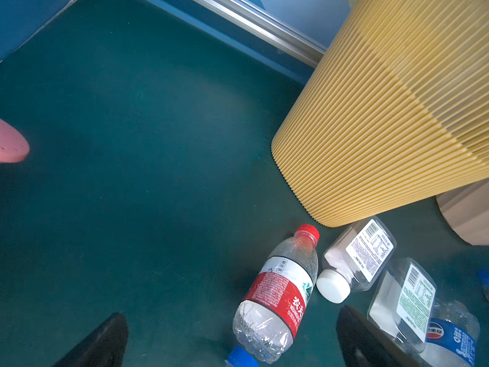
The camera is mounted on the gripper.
Query: If an editor dragged the two together until they overlapped, respecting occlusion by depth, which of the red-and-white label at (281,288) or the barcode label at (372,229) would stay fully visible?
Result: The red-and-white label
Query: If the barcode label at (372,229) were pushed a little toward the left edge of the frame, would it get farther from the centre?
Result: No
Query: Tearing strips off a print of this image starting at its top, which of the bottle at (270,310) or the barcoded white label at (370,247) is torn away first?
Result: The barcoded white label
Query: Which wording, farther from or closer to, turns 'the bottle at (270,310) is ___ the lens than the barcoded white label at (370,247)' into a correct statement?
Result: Closer to
Query: Asked which side of the red-and-white label at (281,288) the barcoded white label at (370,247) is on, which answer would be a lie, left or right?
Result: Left
Query: In a top-to-bottom list of what's in the photo, would the barcode label at (372,229) be placed after the red-and-white label at (281,288)?
Result: No
